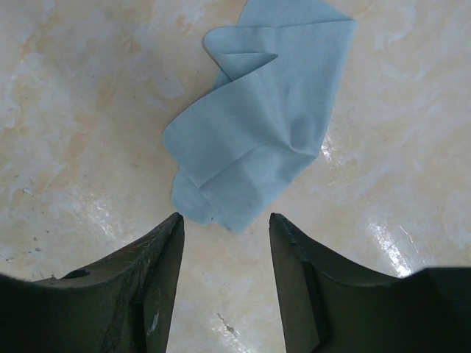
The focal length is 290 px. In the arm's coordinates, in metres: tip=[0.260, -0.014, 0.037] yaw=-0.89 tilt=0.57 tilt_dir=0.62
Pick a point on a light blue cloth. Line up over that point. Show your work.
Light blue cloth: pixel (243, 141)
Spot straight below the gripper: (227, 200)
Offset right in the picture ≈ 0.009 m
Offset up in the picture ≈ 0.036 m
Picture right, in the arm's axes = (cos(yaw), sin(yaw)) = (cos(-0.89), sin(-0.89)) = (0.629, -0.777)
Picture up, in the arm's axes = (-sin(yaw), cos(yaw)) = (0.777, 0.629)
Move = offset right × picture right + offset up × picture up = 0.009 × (0.629, -0.777) + 0.036 × (0.777, 0.629) = (0.034, 0.016) m
Goal = tip + move = (0.260, -0.014) + (0.034, 0.016) = (0.294, 0.002) m
Distance to move = √(0.034² + 0.016²) = 0.038 m
Already lined up (within 0.02 m)? 0.038 ≥ 0.02, so no
